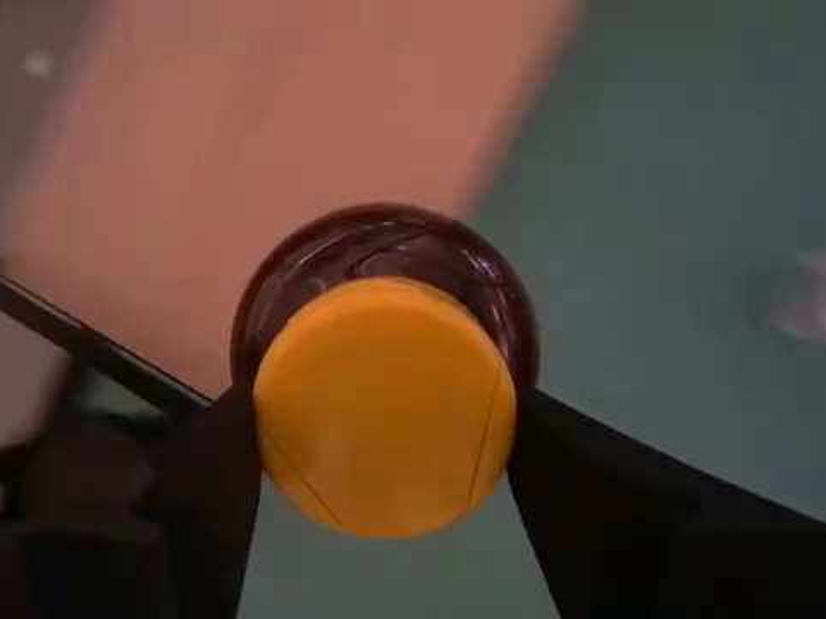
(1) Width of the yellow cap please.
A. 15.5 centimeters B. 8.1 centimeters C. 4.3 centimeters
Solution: C
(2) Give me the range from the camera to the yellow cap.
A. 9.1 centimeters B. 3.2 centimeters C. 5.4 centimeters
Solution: A
